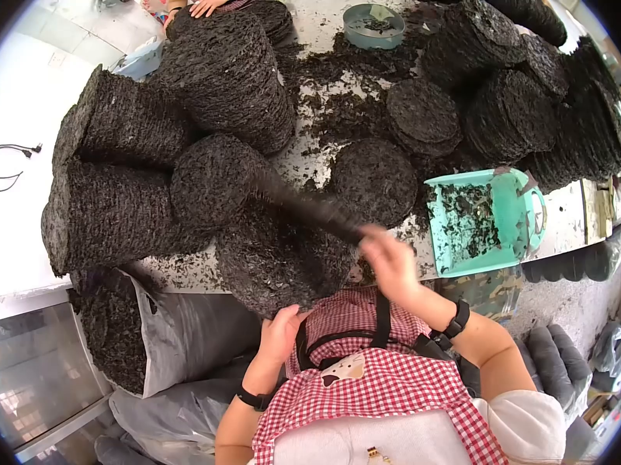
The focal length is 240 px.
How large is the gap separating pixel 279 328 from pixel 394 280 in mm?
174

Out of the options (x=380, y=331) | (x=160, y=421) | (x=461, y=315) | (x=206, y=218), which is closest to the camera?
(x=461, y=315)

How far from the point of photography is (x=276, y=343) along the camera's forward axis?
315mm

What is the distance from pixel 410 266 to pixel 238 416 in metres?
0.353

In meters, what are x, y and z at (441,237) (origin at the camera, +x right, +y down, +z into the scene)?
(0.336, 0.010, 0.548)

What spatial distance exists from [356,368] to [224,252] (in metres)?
0.253

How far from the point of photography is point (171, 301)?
735mm

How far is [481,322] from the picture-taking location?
27.7 cm

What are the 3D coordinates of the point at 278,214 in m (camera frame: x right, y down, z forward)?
(-0.056, -0.032, 0.417)

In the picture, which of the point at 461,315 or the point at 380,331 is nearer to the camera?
the point at 461,315

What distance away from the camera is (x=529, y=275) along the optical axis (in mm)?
1005

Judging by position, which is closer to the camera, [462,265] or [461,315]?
[461,315]

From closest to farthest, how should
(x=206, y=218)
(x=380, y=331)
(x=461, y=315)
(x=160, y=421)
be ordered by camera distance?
(x=461, y=315) < (x=380, y=331) < (x=206, y=218) < (x=160, y=421)

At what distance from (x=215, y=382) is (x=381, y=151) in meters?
0.890

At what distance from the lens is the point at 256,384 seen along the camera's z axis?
11.95 inches

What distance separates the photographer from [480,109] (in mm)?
403

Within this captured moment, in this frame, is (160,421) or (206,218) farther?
(160,421)

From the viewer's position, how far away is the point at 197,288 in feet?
2.191

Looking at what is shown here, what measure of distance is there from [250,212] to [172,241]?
0.242 m

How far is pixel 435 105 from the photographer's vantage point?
493 mm

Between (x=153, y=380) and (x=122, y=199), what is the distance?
617mm

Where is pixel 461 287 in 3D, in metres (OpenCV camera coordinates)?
(0.536, 0.192, 0.702)

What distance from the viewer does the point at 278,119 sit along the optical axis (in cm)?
49.4
